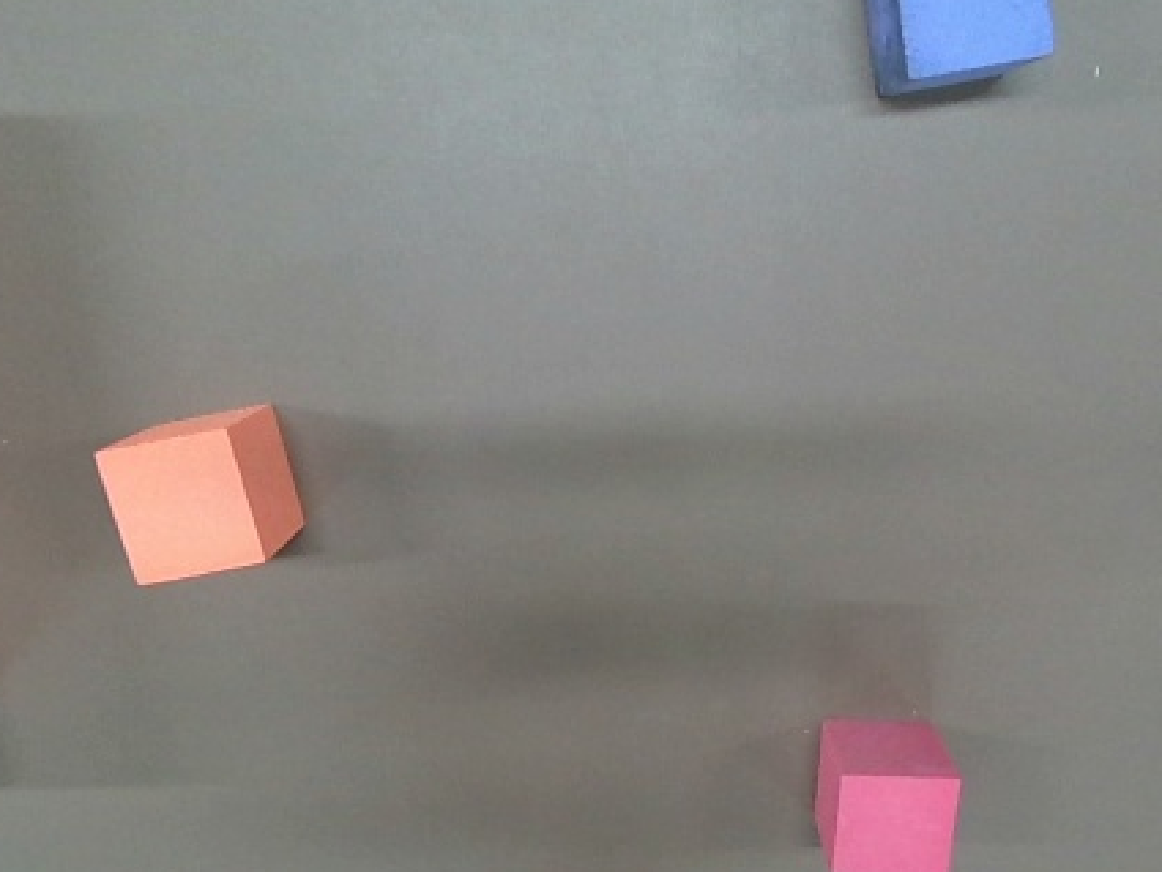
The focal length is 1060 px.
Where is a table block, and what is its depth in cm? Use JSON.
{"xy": [200, 490], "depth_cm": 45.5}
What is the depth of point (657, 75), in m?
0.467
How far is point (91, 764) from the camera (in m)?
0.561
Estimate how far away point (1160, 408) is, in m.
0.517
